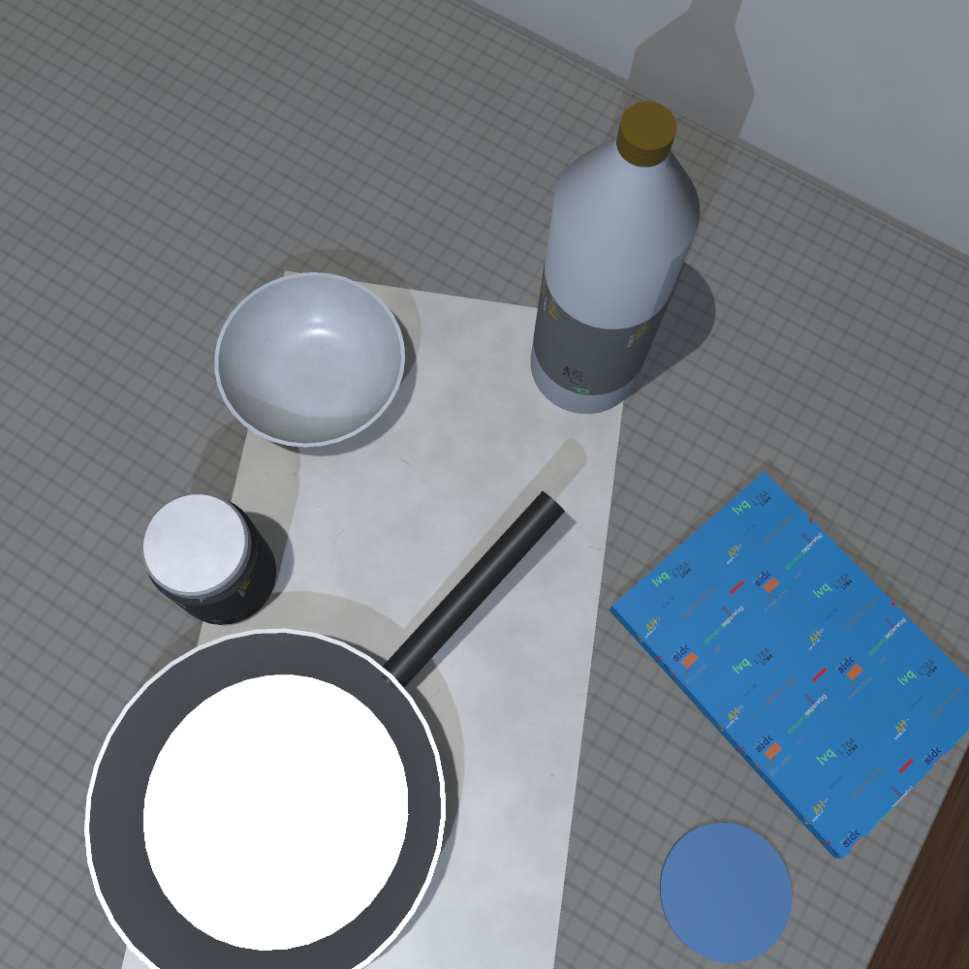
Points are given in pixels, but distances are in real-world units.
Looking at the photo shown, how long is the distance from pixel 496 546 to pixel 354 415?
16.9 cm

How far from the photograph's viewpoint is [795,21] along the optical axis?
0.805 metres

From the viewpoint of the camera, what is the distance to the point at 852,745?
759 millimetres

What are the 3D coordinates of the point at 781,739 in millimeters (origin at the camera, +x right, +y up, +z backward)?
(211, -182, -760)

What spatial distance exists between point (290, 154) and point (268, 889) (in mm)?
590

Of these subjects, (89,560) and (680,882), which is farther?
(89,560)

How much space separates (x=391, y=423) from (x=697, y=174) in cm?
34.4

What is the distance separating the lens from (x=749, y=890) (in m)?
0.743

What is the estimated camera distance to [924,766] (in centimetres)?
75.6

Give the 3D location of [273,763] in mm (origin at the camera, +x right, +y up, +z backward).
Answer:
(-150, -199, -762)

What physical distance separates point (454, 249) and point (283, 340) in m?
0.163

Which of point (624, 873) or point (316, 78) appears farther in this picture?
point (316, 78)

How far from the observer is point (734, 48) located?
0.861 metres

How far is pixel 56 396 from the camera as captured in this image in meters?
0.846

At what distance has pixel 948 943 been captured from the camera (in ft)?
3.321

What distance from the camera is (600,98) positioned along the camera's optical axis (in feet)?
3.081

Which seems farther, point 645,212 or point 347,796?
point 347,796
